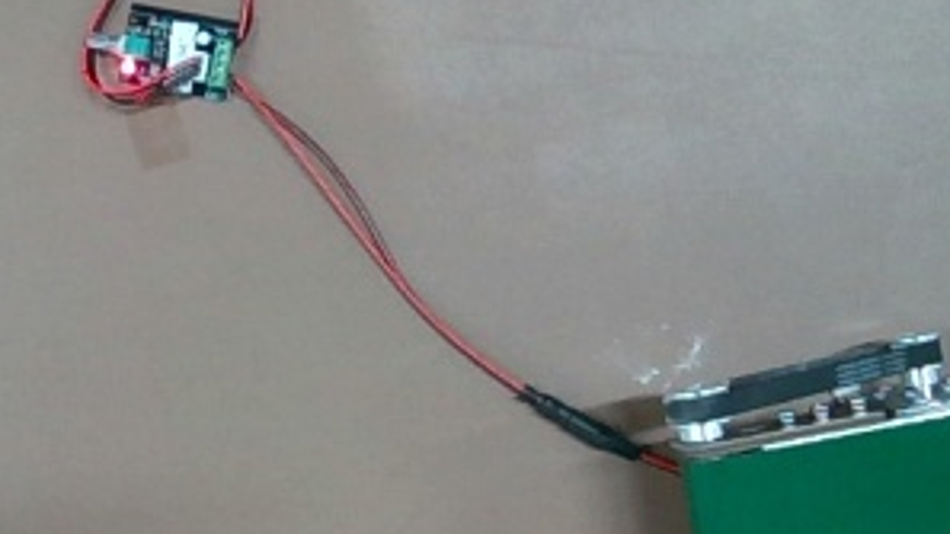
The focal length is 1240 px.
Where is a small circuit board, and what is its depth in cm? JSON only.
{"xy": [164, 39], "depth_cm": 54.3}
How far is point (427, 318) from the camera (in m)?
0.558
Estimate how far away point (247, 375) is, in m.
0.566
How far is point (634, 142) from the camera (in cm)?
54.7
